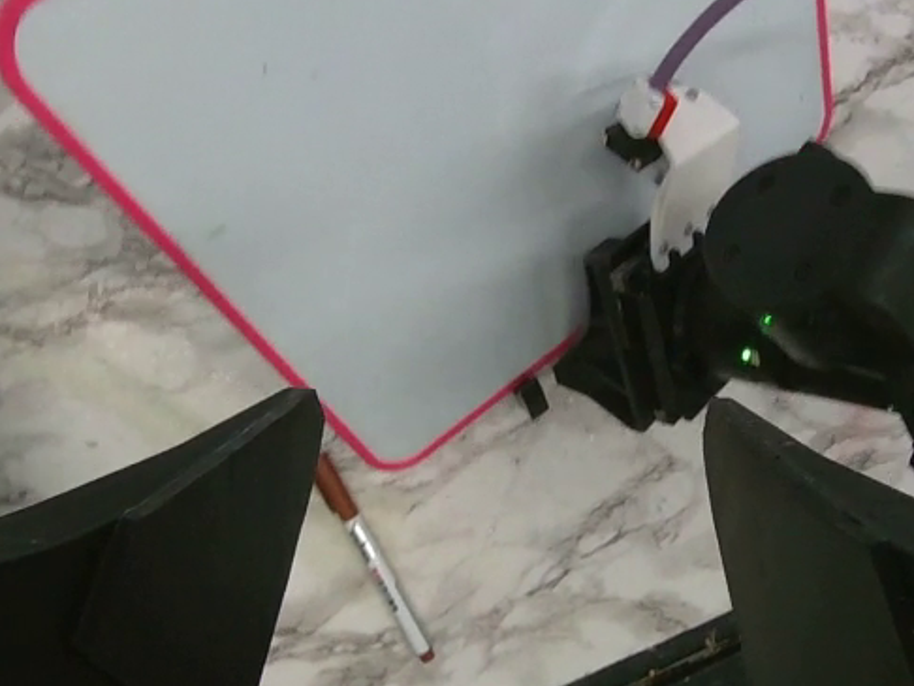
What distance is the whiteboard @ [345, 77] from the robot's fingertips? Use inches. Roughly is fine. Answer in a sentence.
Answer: The gap between the jaw tips and the whiteboard @ [345, 77] is about 8 inches.
